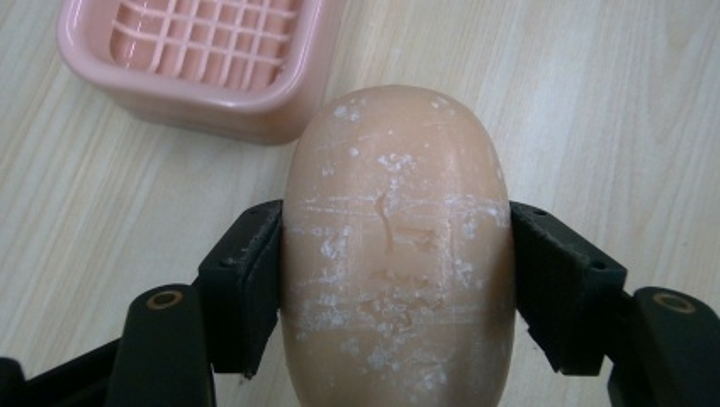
Q1. Please report the distance between the lens and the surface at (337, 278). (in cm) A rough figure will do.
A1. 7 cm from the camera.

Q2. Find the depth of the surface at (31, 148). (in cm) A rough figure will do.
A2. 15 cm or so.

Q3. Which is farther out, the surface at (248, 304) or the surface at (719, 245)?
A3. The surface at (719, 245) is further away.

Q4. Work out how far the surface at (97, 363) is from the camera's viewpoint. (in cm) A rough figure will do.
A4. Looks like 6 cm.

Q5. Please compute the straight-line distance between the surface at (248, 304) and the surface at (415, 343). (in cm) A rough figure will do.
A5. About 3 cm apart.

